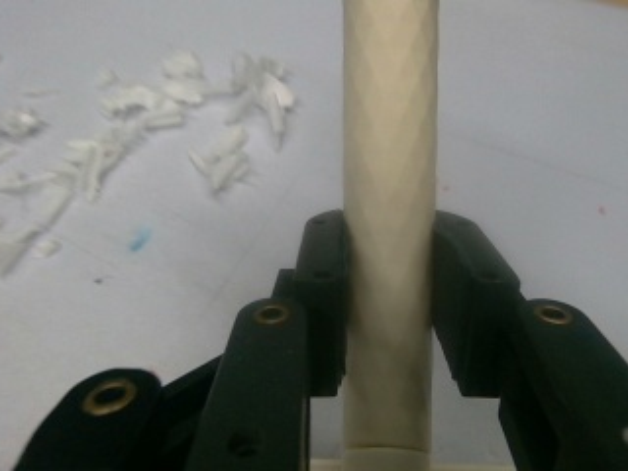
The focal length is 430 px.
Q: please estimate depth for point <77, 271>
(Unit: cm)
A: Around 19.0 centimeters.
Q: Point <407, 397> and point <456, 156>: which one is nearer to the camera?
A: Point <407, 397>.
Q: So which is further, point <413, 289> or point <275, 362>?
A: Point <413, 289>.
